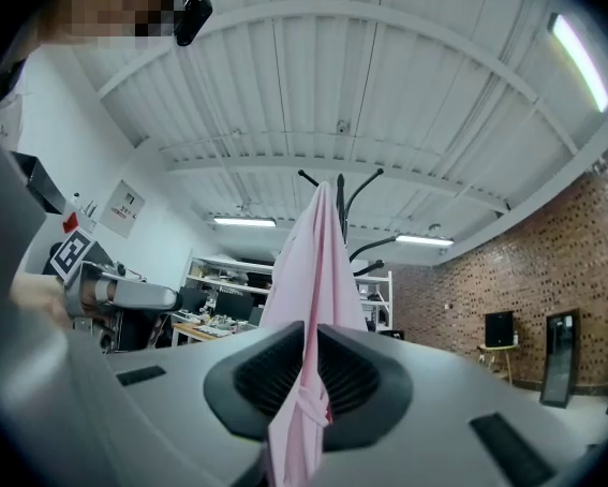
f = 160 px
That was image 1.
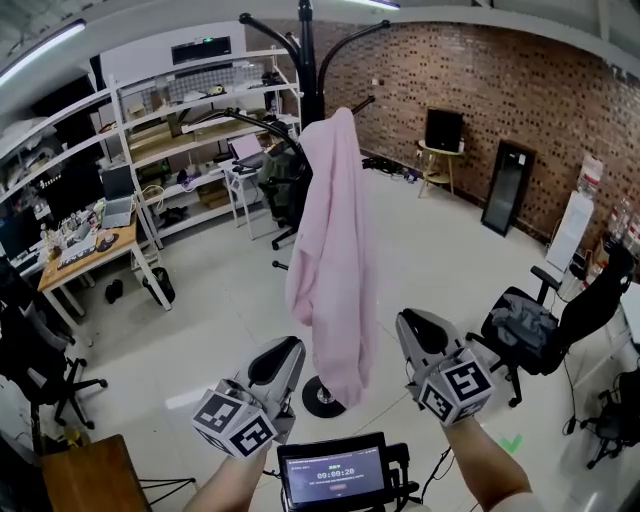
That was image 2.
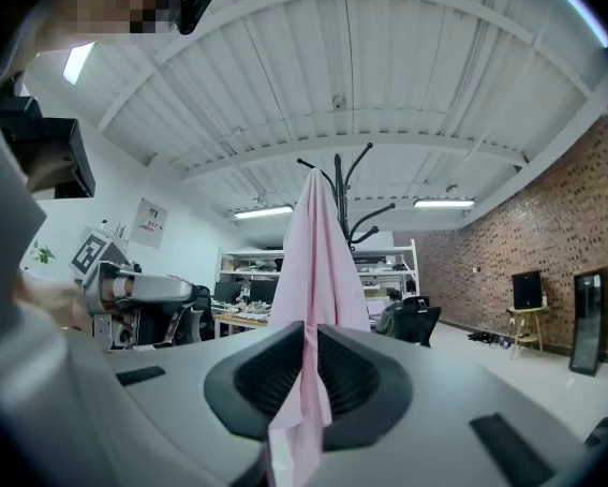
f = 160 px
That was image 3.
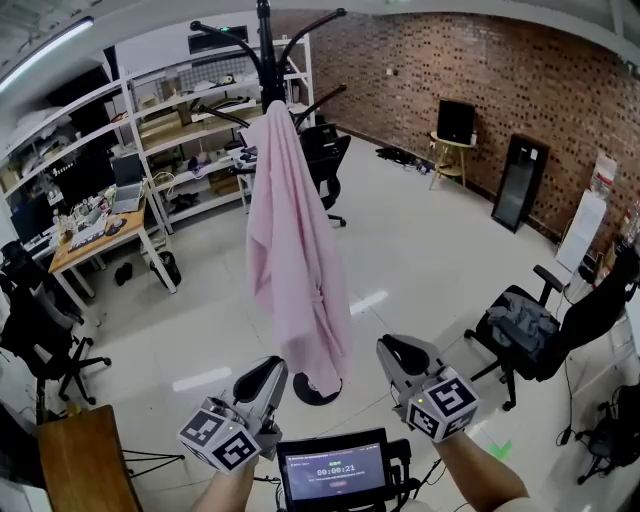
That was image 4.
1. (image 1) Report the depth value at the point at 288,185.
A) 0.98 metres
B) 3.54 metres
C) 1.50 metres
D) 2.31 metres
D)
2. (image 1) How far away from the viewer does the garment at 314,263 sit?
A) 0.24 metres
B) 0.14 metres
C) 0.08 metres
A)
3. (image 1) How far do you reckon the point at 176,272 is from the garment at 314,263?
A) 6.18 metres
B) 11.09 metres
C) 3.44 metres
C)
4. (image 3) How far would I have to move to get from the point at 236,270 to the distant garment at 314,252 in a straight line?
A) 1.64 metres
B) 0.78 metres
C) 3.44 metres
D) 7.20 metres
C)
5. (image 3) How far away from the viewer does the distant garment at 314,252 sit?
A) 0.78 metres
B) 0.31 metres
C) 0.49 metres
B)
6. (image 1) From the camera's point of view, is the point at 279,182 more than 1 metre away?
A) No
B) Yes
B)
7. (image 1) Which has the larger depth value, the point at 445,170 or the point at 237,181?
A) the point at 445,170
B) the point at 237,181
B)
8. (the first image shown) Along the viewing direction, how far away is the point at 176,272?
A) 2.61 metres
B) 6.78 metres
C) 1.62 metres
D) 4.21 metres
A)
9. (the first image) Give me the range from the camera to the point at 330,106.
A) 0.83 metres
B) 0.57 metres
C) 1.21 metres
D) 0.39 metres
C)
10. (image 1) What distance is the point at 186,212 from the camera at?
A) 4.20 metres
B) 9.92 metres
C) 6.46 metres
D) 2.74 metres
D)
